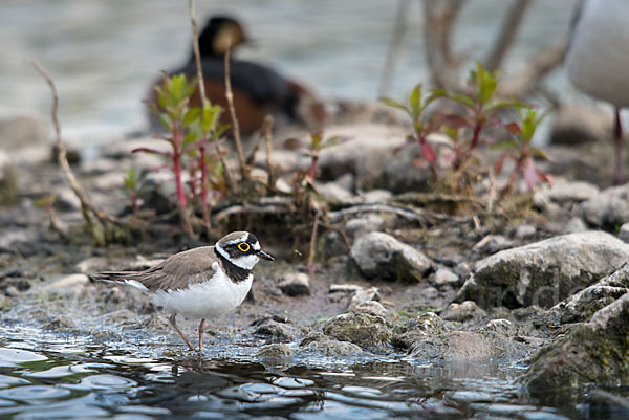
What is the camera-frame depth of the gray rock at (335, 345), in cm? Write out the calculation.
Edge pixels: (301, 340), (363, 352)
Actual size across the view ≈ 35.4 cm
Size in the image = sqrt((363 - 301)^2 + (352 - 340)^2) = 63 px
Focal length ≈ 1610 px
Depth = focal length * actual size / size in the image = 1610 * 35.4 / 63 = 904.7 cm
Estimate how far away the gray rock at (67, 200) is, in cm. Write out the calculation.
Edge pixels: (54, 204), (80, 204)
Actual size across the view ≈ 25.2 cm
Size in the image = 80 - 54 = 26 px
Depth = focal length * actual size / size in the image = 1610 * 25.2 / 26 = 1560.5 cm
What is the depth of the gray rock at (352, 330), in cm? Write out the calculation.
Edge pixels: (325, 323), (390, 335)
Actual size across the view ≈ 38.5 cm
Size in the image = sqrt((390 - 325)^2 + (335 - 323)^2) = 66 px
Depth = focal length * actual size / size in the image = 1610 * 38.5 / 66 = 939.2 cm
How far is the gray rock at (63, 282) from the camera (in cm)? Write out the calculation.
Edge pixels: (44, 286), (89, 279)
Actual size across the view ≈ 32.9 cm
Size in the image = sqrt((89 - 44)^2 + (286 - 279)^2) = 46 px
Depth = focal length * actual size / size in the image = 1610 * 32.9 / 46 = 1151.5 cm
